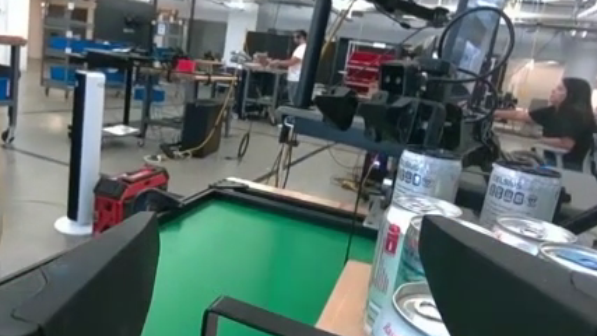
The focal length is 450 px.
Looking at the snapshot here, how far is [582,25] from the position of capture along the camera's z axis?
160.49 inches

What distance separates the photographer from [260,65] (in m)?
4.233

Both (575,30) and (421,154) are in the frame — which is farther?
(575,30)

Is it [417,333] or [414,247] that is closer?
[417,333]

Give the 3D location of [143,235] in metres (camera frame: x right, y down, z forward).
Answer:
(-0.032, 0.014, 0.091)

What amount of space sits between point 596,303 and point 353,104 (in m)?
0.586

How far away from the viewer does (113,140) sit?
362.0cm

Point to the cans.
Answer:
(392, 265)

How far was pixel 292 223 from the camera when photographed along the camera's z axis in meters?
0.787

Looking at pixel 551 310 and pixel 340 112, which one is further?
pixel 340 112

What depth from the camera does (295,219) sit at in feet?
2.667

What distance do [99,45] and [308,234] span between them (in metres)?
3.718

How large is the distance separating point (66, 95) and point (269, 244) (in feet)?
15.722

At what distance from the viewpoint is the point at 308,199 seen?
89.2 cm

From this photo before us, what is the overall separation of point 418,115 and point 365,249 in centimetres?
25.9

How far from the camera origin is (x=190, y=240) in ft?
2.125

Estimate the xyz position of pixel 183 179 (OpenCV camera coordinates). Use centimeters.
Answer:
(-78.0, 8.0, 301.1)

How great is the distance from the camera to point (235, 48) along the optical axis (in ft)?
14.815
